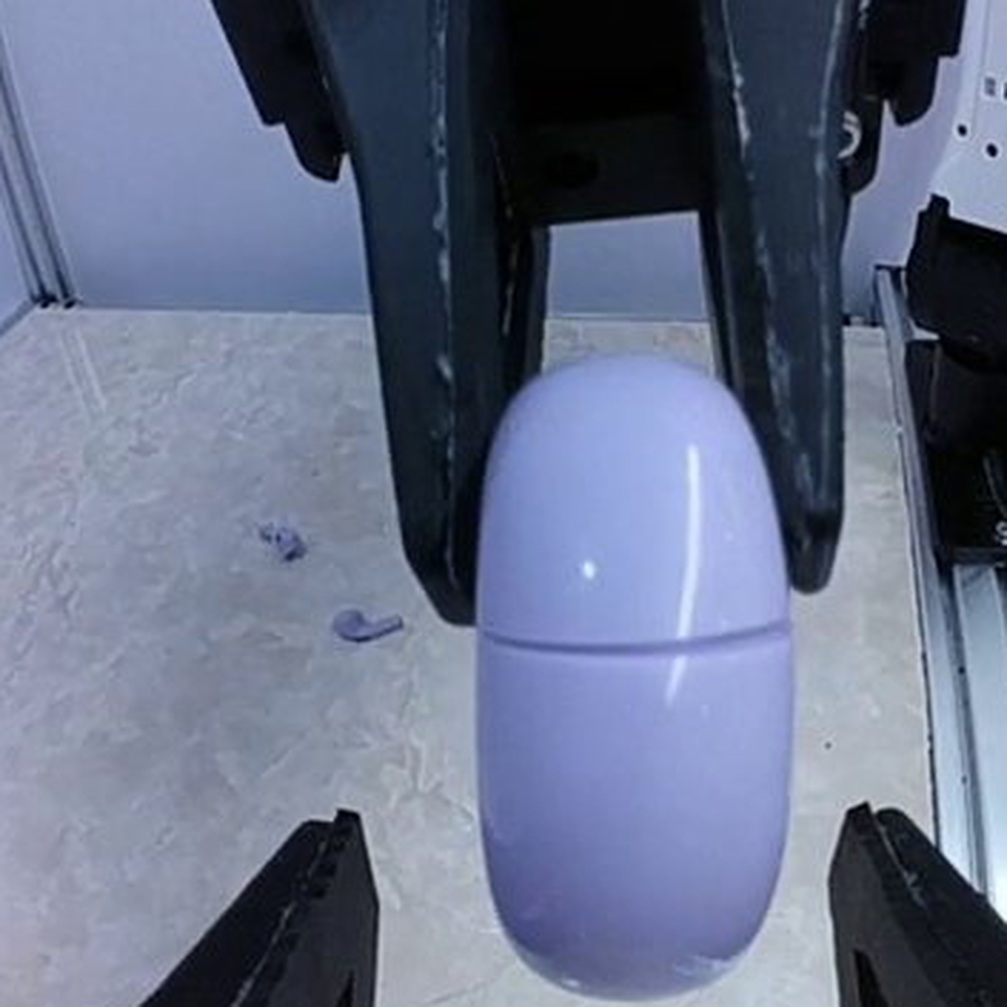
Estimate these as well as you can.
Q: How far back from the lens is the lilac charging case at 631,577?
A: Approximately 5.9 cm.
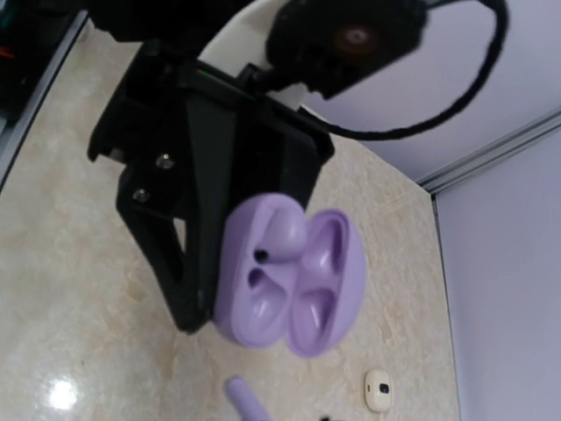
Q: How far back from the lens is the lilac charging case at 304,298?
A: Approximately 14.1 cm.
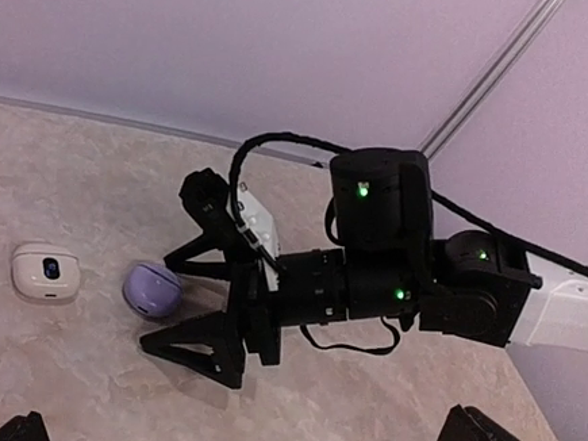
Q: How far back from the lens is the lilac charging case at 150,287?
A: Approximately 38.0 cm.
